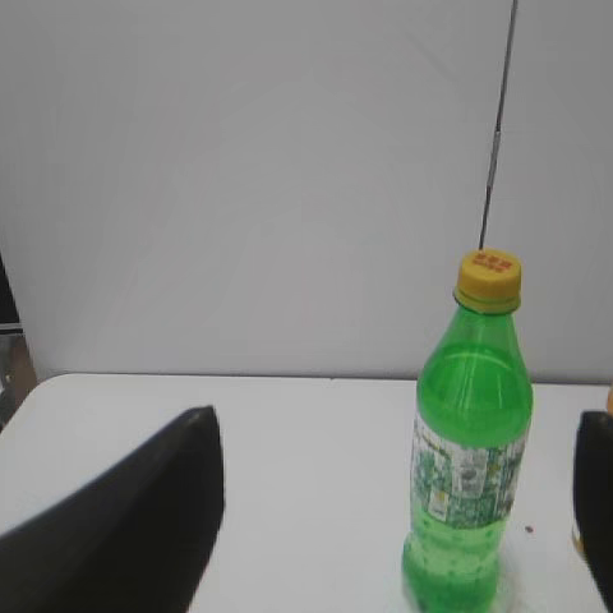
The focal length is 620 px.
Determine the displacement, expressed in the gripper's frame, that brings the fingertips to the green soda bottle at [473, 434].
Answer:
right: 3.7 centimeters, then down: 9.4 centimeters, then forward: 14.9 centimeters
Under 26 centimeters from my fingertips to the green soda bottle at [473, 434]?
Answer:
yep
